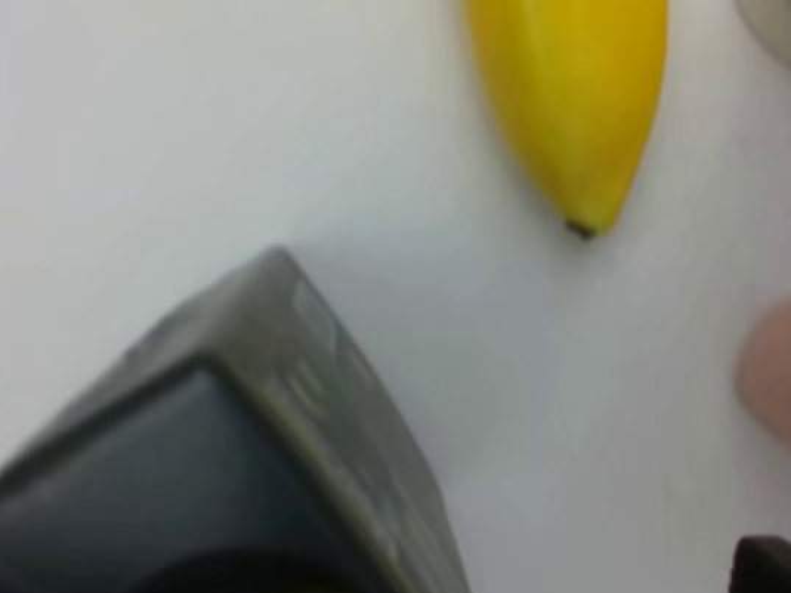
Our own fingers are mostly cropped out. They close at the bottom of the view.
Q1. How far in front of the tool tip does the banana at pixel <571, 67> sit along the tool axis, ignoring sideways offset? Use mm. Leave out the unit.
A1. 55

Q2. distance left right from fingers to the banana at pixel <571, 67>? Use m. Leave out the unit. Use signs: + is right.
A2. +0.031

